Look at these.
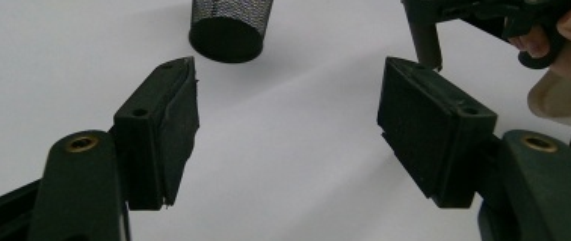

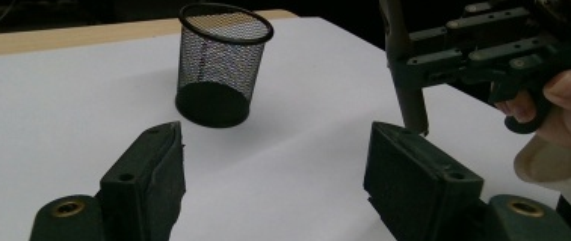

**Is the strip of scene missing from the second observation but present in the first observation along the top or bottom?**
bottom

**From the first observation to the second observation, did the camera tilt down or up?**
up

